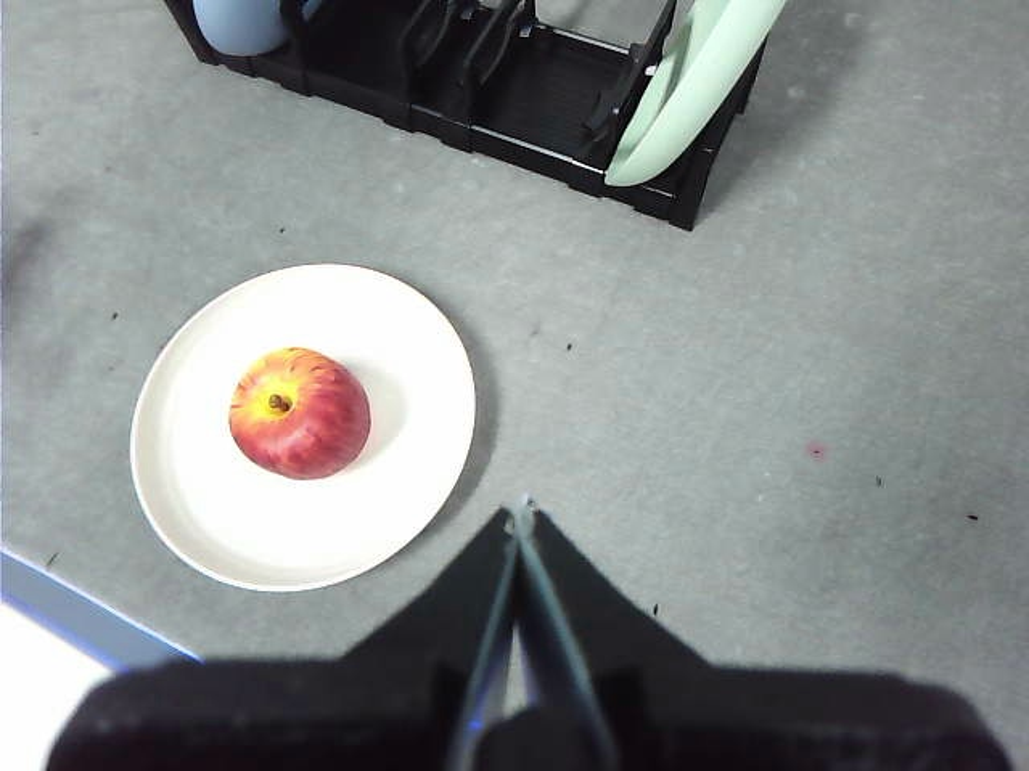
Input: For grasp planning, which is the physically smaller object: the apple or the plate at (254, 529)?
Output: the apple
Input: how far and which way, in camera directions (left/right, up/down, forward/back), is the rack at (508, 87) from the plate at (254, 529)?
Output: right: 14.3 centimetres, up: 30.3 centimetres, forward: 11.7 centimetres
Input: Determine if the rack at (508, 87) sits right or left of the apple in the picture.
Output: right
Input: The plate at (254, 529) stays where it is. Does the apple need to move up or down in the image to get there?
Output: down
